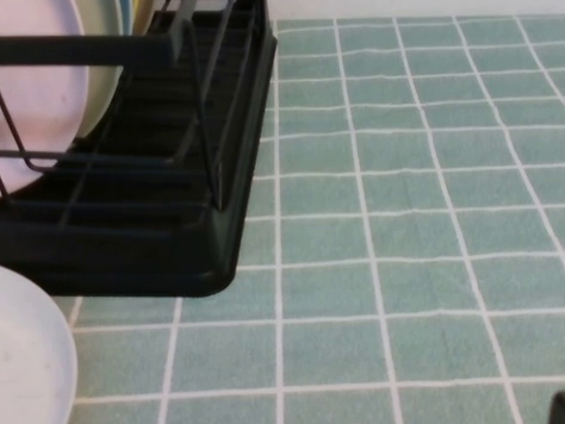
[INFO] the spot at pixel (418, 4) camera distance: 59 cm
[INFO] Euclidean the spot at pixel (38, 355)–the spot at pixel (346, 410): 14 cm
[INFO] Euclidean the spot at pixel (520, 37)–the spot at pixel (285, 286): 32 cm
